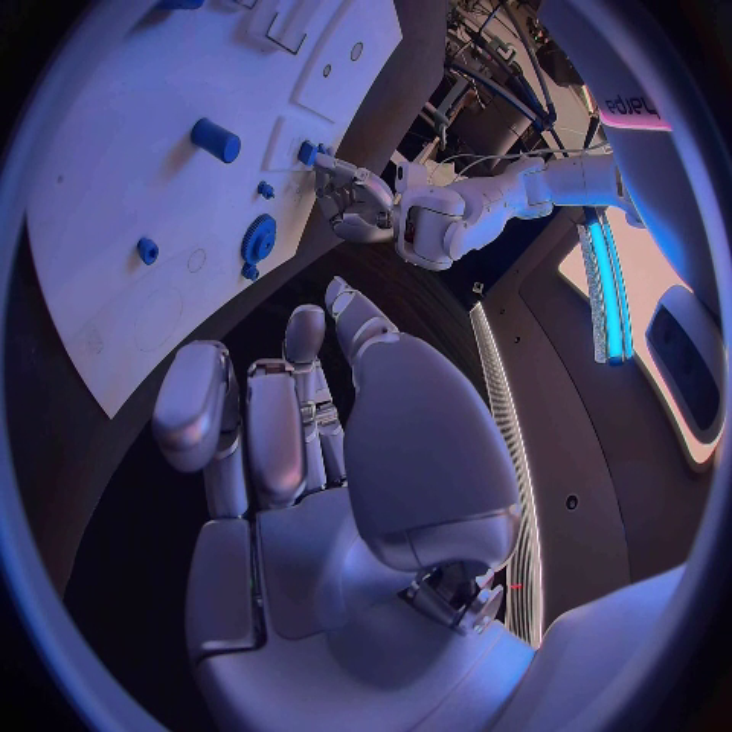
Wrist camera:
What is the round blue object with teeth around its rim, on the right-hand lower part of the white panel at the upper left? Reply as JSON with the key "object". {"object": "gear"}
Judging by depth only, is the spot at pixel x=189, y=226 nearer to the viewer than the spot at pixel x=231, y=260? yes
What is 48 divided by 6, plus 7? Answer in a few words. 15
How far back from the lens is the spot at pixel x=510, y=392, in centimeters? The spot at pixel x=510, y=392 sits about 168.2 cm away.
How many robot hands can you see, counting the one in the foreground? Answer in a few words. two
Compare the depth of the gear seen at x=260, y=238 and the spot at pixel x=443, y=311; which is closer to the camera? It looks like the gear seen at x=260, y=238 is nearer.
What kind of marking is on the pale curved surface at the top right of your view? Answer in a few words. dark lettering
